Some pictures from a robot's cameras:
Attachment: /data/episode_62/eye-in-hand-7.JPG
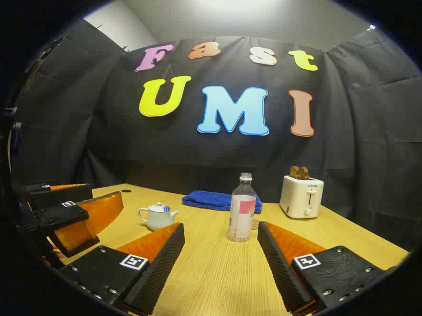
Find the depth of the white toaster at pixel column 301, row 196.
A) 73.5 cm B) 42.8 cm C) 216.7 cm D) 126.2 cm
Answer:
B
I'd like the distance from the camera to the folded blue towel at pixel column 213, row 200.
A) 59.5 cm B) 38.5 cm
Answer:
A
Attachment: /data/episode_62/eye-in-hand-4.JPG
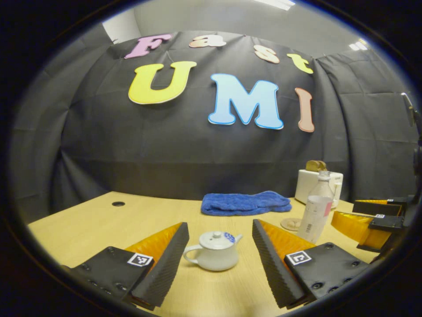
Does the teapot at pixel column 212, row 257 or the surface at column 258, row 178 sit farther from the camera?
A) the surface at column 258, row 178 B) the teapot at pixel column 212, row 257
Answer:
A
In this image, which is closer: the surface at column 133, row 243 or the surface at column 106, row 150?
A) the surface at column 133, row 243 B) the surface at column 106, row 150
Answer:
A
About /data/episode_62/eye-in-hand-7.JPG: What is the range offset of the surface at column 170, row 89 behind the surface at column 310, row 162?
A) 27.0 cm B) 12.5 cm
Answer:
B
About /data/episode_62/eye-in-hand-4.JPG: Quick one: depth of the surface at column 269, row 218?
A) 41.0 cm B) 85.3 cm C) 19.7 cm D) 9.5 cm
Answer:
A
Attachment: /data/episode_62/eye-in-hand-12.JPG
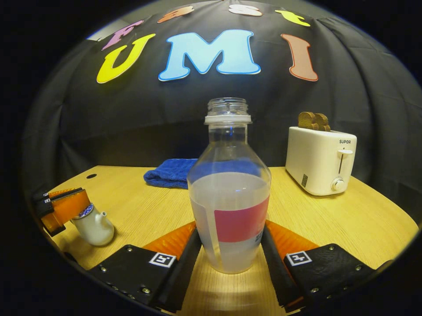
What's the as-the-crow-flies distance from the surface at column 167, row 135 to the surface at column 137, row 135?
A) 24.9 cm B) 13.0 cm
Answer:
B
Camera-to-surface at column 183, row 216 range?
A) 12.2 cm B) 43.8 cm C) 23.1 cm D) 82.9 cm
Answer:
C
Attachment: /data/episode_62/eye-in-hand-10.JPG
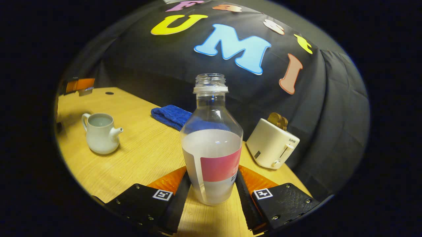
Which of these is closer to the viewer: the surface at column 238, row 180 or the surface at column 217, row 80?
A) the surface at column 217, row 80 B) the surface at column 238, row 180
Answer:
A
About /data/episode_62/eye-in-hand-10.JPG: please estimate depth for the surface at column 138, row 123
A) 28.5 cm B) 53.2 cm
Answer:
A
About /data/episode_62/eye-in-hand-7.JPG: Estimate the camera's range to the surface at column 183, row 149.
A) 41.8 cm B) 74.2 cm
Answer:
B
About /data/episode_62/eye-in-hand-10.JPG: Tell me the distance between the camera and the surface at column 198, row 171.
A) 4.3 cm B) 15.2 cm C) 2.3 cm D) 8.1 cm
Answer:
D
